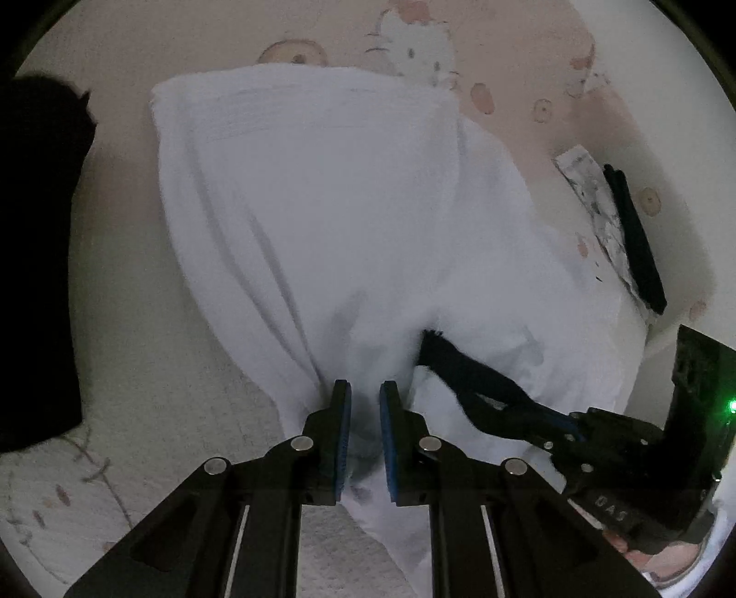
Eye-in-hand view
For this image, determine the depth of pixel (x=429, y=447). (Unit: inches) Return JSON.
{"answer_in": 3.3}
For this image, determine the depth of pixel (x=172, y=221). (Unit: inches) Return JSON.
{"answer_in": 6.2}
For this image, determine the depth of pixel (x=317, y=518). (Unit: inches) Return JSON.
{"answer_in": 5.3}
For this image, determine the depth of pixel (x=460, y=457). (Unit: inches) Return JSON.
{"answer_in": 3.2}
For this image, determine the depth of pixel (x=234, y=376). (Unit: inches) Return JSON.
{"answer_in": 6.0}
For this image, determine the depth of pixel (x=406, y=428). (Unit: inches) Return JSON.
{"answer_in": 3.9}
